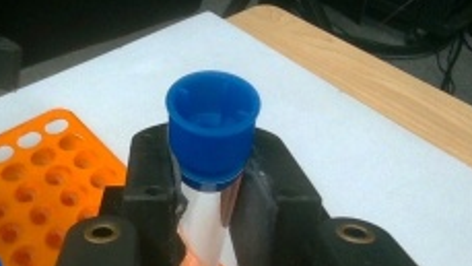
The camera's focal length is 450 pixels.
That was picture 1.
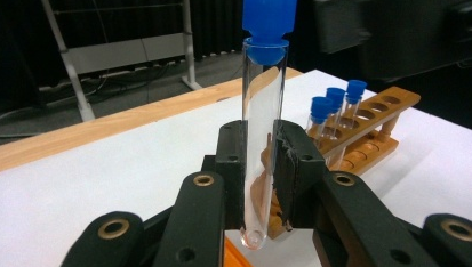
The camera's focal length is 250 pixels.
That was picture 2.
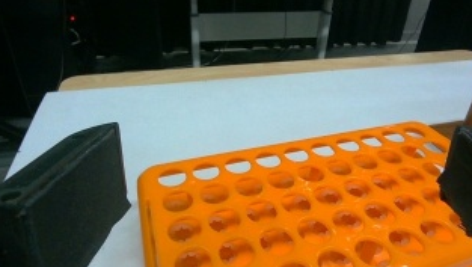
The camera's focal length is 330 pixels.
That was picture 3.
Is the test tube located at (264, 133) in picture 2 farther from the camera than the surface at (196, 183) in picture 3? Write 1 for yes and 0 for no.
0
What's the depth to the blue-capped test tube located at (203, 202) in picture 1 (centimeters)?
8.5
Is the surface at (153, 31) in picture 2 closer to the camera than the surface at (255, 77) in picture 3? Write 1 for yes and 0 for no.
0
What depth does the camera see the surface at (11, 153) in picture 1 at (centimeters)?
32.4
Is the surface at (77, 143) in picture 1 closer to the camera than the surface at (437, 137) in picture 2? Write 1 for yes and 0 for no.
1
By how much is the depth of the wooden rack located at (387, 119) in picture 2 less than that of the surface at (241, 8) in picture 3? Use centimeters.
177.6
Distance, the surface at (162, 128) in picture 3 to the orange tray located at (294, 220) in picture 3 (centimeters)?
21.2
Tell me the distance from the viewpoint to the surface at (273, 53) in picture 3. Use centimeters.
230.9
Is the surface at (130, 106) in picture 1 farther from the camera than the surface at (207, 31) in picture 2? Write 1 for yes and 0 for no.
0
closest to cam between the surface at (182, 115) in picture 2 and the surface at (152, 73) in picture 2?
surface at (182, 115) in picture 2
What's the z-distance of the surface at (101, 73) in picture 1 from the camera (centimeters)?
45.2
